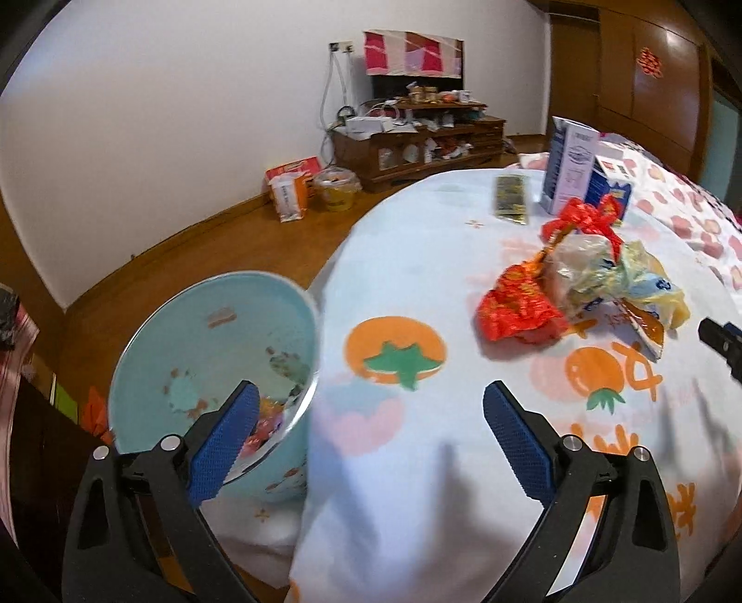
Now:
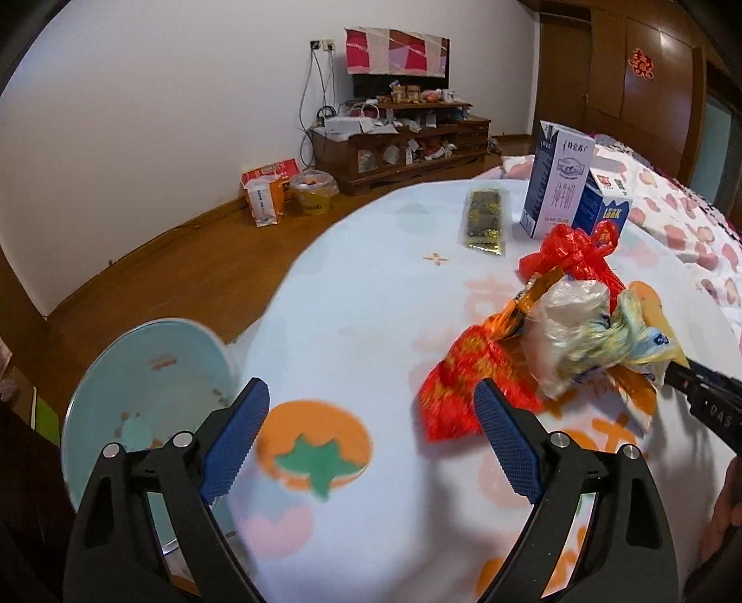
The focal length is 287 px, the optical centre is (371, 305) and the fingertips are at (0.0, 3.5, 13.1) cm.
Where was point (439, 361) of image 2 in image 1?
[488, 290]
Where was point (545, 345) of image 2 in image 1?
[558, 280]
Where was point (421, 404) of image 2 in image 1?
[480, 317]
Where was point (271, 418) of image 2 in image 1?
[358, 331]
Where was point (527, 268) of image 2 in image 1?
[547, 232]
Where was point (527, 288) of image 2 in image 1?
[549, 245]
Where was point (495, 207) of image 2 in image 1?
[518, 188]
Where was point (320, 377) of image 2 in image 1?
[397, 300]
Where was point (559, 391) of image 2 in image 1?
[572, 315]
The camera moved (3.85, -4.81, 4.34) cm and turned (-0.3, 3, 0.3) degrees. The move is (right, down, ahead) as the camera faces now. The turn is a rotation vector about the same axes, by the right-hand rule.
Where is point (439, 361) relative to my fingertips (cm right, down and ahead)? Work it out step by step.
In image 1: (488, 290)
Lens distortion: small
Without the rotation = (488, 290) rotated by (0.3, -3, -0.3) degrees = (471, 288)
Shift in y = 288 - 361 = -73 px
Pixels from centre = 288 - 305 = -17 px
Depth = (focal length * move down - pixels from centre * move ahead) / shift = (287 * (-4.81) - (-17) * 4.34) / (-73) = (-1380.47 - (-73.78)) / (-73) = -1306.69 / (-73) = 17.9 cm
Right of the camera ≈ 4.4 cm
Down from the camera ≈ 3.6 cm
Offset = (right, down, depth) - fingertips = (4.4, 3.6, 17.9) - (0.0, 3.5, 13.1) = (4.4, 0.1, 4.8) cm
Is that point where the fingertips would close? no
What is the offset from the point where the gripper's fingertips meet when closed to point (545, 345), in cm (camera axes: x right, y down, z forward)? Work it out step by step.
In image 1: (558, 280)
Lens distortion: too large to triangulate
Depth by eye ≈ 14.0 cm
Right of the camera ≈ 9.9 cm
Down from the camera ≈ 2.3 cm
Offset = (right, down, depth) - fingertips = (9.9, 2.3, 14.0) - (0.0, 3.5, 13.1) = (9.9, -1.2, 0.9) cm
Is that point where the fingertips would close? no
